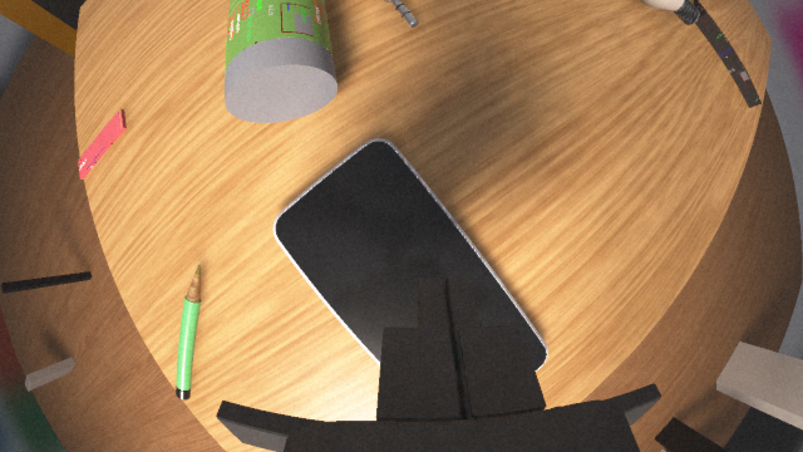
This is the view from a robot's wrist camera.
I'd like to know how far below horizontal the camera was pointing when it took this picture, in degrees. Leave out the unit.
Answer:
88
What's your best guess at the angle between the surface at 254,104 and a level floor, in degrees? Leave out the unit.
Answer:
90
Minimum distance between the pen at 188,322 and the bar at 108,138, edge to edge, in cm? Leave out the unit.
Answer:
13.2
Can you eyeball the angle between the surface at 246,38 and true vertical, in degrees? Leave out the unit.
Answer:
76
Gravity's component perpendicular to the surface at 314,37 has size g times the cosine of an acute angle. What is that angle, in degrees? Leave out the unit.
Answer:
54
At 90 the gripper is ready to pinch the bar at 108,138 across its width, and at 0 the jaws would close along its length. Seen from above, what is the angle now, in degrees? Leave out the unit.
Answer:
30
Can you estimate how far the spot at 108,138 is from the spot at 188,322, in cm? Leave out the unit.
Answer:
16.1
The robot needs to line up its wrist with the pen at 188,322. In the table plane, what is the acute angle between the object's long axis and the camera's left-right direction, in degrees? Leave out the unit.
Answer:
70
